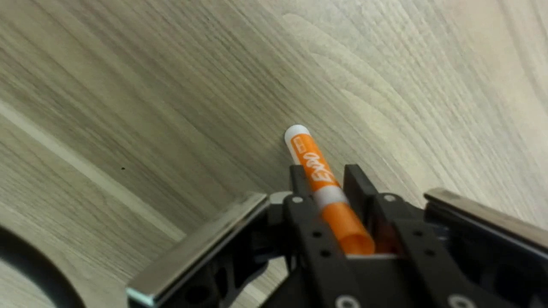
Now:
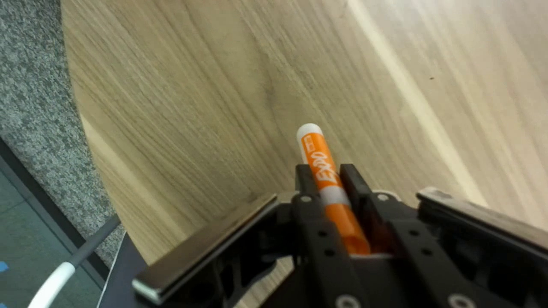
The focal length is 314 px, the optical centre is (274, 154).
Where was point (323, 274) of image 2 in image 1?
on the gripper
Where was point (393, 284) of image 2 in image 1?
on the gripper
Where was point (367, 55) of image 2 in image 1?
[36, 149]
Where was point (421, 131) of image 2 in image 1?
[132, 213]
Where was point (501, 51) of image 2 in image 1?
[176, 130]
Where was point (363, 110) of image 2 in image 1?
[61, 202]
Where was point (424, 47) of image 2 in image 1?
[94, 135]
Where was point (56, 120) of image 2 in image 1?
out of view
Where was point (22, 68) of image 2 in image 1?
out of view
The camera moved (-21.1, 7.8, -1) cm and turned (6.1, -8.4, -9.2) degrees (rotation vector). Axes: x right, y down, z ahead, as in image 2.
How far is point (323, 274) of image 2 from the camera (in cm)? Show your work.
Match in image 1: it moves with the camera, so can't triangulate
Depth ≈ 7.8 cm
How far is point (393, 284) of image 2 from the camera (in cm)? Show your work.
Match in image 1: it moves with the camera, so can't triangulate
Depth ≈ 8.6 cm
